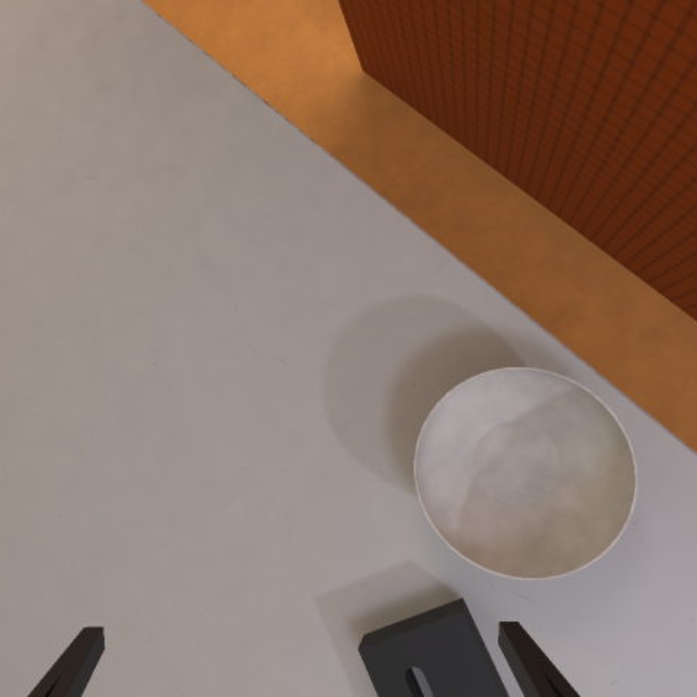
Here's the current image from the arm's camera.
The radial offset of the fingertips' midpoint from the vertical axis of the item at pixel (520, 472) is 5.9 centimeters.
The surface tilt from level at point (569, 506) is 36°.
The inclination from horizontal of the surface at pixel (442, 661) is 0°.
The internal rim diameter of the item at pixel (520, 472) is 12.7 centimeters.
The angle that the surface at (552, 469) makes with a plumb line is 88°.
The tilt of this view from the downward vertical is 13°.
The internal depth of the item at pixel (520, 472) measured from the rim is 4.4 centimeters.
